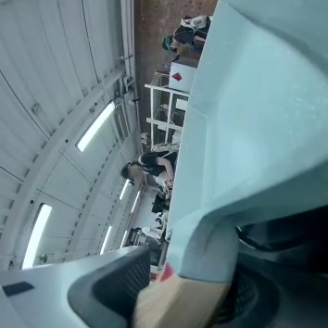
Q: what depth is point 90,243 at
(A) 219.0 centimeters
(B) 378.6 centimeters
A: (B)
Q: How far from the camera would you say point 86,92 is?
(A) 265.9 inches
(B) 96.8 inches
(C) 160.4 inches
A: (B)
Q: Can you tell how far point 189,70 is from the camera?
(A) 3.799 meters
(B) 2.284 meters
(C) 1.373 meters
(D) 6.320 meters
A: (B)
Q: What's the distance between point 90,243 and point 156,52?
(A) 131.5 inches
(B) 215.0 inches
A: (B)
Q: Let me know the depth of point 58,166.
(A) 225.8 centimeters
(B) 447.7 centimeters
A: (A)
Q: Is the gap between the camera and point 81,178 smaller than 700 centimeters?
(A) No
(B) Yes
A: (B)
